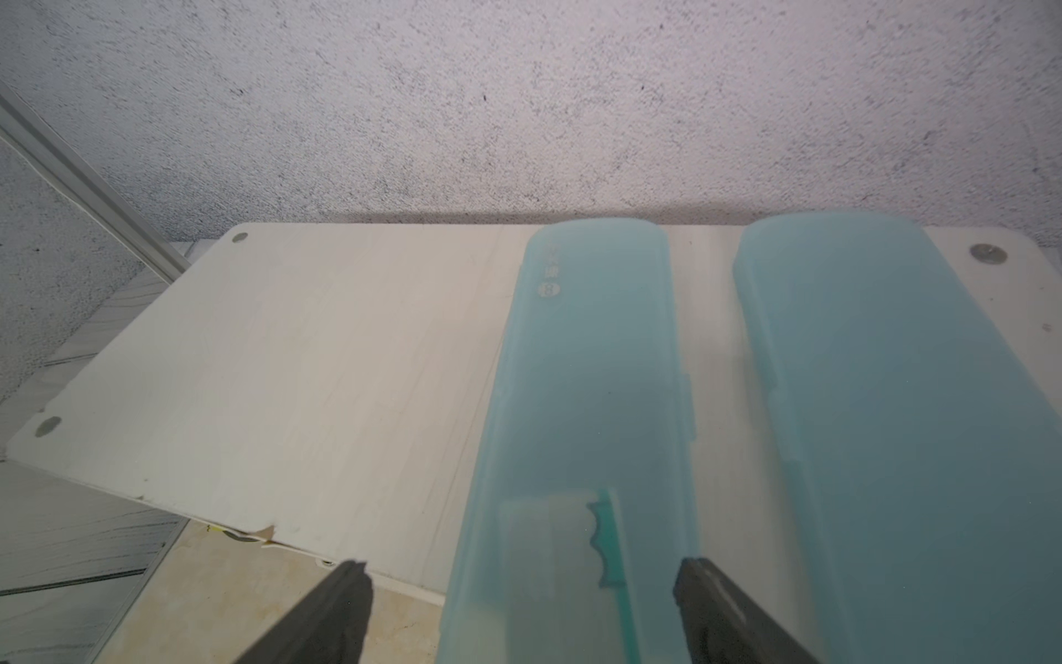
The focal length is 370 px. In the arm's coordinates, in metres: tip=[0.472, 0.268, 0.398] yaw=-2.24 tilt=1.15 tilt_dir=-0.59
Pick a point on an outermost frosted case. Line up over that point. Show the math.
Outermost frosted case: pixel (581, 524)
Where the gripper would land: (541, 583)
Gap right in the picture ≈ 0.014 m
Gap up in the picture ≈ 0.016 m
Picture right, in the arm's axes = (cos(yaw), sin(yaw)) = (cos(-2.24), sin(-2.24)) = (-0.620, -0.784)
Picture up, in the arm's axes = (-sin(yaw), cos(yaw)) = (0.784, -0.620)
Move = gap right × picture right + gap up × picture up = 0.014 × (-0.620, -0.784) + 0.016 × (0.784, -0.620) = (0.004, -0.021) m
Target = tip + move = (0.472, 0.268) + (0.004, -0.021) = (0.476, 0.247) m
Length of the move = √(0.004² + (-0.021)²) = 0.021 m
Lined up before the move (within 0.02 m)? 0.021 ≥ 0.02, so no
